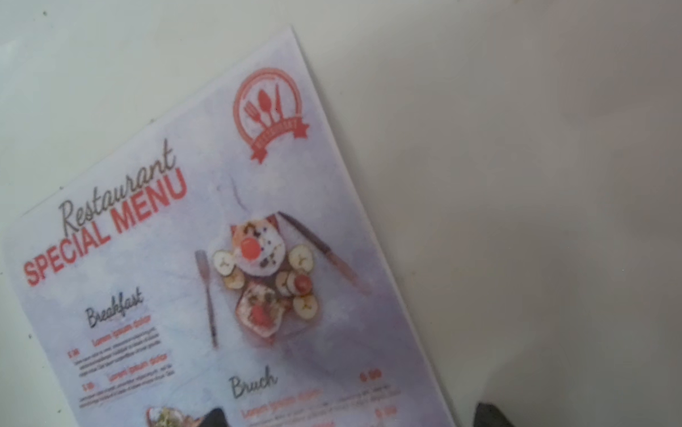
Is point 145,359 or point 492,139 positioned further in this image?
point 145,359

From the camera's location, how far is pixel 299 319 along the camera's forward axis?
108 mm

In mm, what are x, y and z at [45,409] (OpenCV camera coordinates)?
(-112, 69, 149)

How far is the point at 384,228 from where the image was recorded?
0.096m

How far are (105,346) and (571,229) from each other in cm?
14.6

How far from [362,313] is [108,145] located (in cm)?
9.3

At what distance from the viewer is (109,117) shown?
121mm

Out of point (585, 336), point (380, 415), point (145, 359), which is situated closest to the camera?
point (585, 336)

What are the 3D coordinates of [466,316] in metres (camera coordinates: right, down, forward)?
(0.030, 0.023, 0.091)

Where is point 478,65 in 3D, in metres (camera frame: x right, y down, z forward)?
(0.030, -0.030, 0.082)

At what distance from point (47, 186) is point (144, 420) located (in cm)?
8.1

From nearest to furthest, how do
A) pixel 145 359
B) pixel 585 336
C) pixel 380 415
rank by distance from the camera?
1. pixel 585 336
2. pixel 380 415
3. pixel 145 359

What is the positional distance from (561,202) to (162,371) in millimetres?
126

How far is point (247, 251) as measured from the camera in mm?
110

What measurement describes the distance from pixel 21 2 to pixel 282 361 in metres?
0.131

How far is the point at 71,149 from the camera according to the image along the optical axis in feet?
0.417

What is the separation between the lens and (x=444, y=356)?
95 mm

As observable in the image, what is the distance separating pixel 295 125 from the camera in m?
0.100

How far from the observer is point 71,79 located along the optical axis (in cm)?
12.3

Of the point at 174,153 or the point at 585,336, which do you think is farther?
the point at 174,153

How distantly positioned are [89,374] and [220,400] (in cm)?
5.3

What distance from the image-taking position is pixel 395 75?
3.49 inches

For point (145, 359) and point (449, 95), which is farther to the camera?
point (145, 359)
